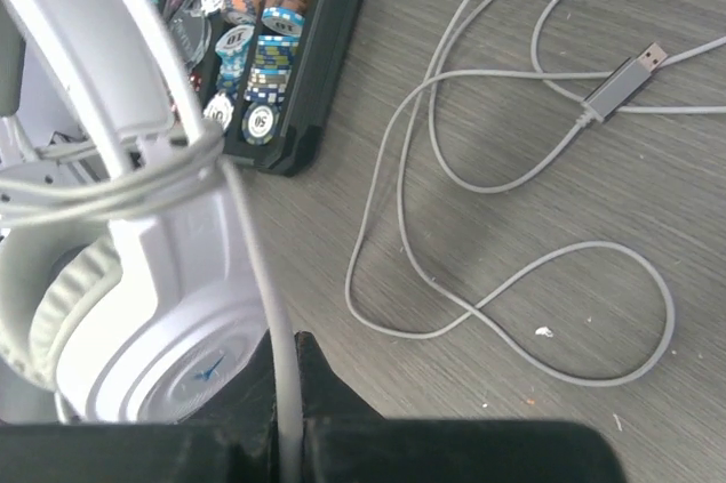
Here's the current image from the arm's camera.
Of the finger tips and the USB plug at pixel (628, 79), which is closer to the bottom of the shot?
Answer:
The finger tips are closer to the bottom edge than the USB plug at pixel (628, 79).
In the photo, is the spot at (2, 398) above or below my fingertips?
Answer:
In the photo, the spot at (2, 398) is below the fingertips.
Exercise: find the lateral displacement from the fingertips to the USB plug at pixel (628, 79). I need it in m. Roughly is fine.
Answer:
That's 0.20 m right.
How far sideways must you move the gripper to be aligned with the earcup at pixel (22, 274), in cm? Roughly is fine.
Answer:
Estimate: 13 cm left.
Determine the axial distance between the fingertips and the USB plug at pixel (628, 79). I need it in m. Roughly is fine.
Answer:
Approximately 0.19 m.
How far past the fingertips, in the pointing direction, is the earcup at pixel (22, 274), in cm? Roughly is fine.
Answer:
Close to 7 cm.
